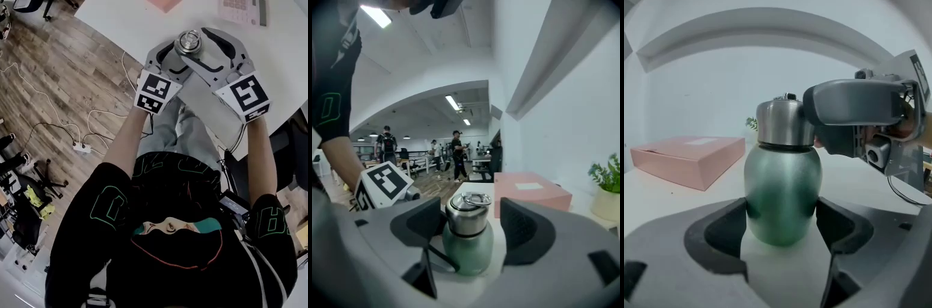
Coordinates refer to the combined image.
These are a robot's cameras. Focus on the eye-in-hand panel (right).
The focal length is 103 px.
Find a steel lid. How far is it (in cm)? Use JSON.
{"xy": [781, 122], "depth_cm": 6.2}
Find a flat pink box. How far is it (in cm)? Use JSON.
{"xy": [691, 157], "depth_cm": 14.4}
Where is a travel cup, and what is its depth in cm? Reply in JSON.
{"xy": [783, 186], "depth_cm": 6.2}
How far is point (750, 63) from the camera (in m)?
0.46
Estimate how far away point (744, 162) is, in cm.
29.8
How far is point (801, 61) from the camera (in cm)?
47.9
